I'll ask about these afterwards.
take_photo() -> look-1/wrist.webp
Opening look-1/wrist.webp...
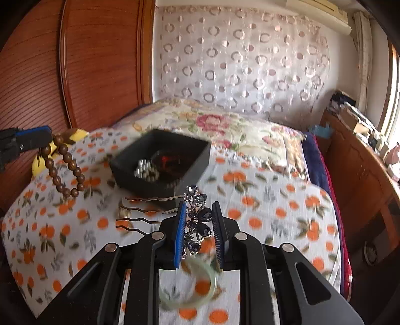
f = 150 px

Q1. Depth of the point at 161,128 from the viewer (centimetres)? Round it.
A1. 97

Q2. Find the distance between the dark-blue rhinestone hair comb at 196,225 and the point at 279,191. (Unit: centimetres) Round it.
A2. 21

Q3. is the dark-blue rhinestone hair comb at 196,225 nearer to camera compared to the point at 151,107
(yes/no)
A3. yes

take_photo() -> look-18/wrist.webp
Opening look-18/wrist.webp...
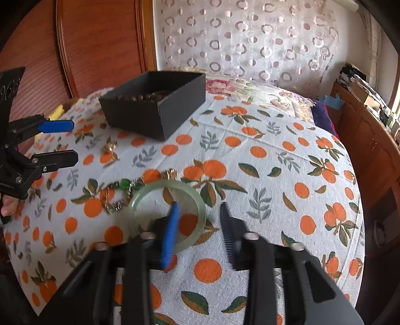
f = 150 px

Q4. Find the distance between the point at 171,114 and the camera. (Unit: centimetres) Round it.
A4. 18

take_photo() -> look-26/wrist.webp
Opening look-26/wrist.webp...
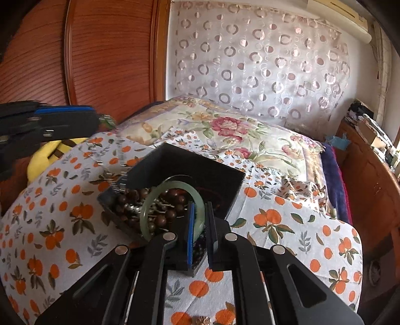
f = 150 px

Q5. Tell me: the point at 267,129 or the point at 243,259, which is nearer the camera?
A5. point at 243,259

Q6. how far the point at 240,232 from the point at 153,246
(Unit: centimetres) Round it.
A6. 14

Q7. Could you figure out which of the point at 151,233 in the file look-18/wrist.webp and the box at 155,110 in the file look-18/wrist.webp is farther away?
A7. box at 155,110 in the file look-18/wrist.webp

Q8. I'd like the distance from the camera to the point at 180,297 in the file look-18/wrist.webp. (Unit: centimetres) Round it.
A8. 9

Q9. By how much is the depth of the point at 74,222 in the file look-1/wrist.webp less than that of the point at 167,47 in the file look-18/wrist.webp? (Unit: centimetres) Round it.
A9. 148

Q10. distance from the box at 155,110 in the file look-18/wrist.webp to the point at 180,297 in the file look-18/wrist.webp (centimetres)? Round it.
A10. 18

